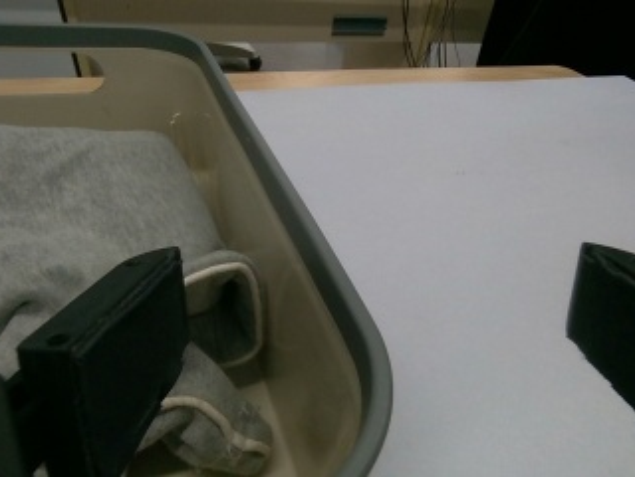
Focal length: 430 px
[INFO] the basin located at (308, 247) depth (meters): 0.127
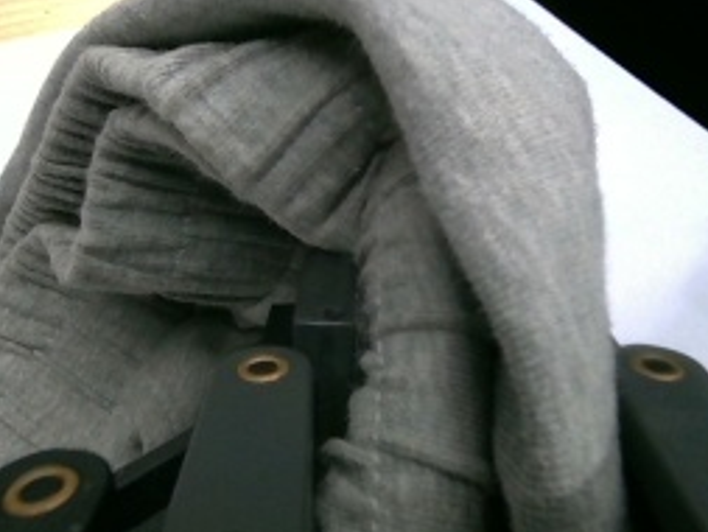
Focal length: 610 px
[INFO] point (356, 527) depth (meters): 0.067
